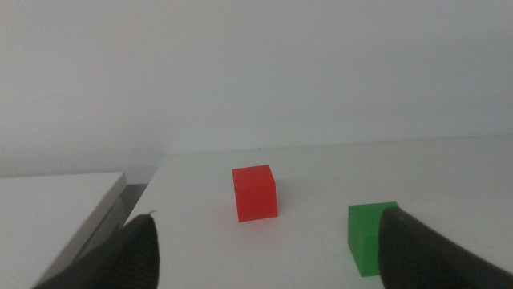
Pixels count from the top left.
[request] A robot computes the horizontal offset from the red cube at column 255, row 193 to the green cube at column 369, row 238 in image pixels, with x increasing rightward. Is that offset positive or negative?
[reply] positive
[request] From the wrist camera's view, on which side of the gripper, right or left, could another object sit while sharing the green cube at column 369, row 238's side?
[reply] right
